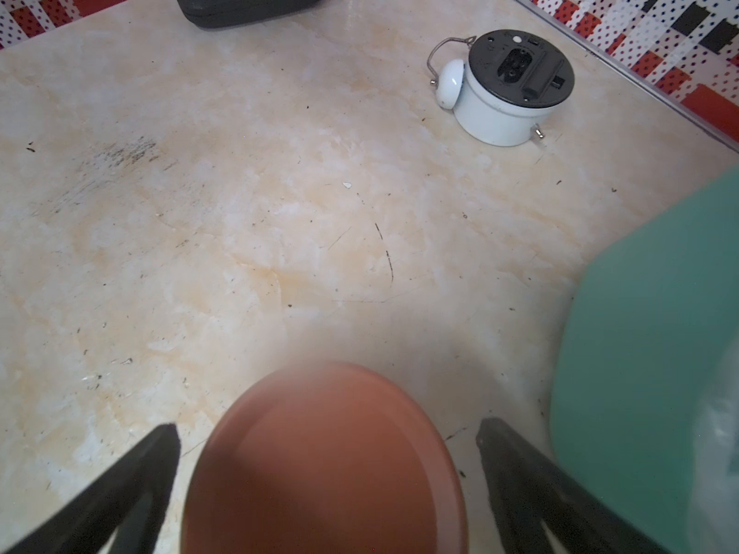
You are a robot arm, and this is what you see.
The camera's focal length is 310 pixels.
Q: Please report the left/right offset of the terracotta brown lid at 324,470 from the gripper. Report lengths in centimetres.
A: 0.1 cm left.
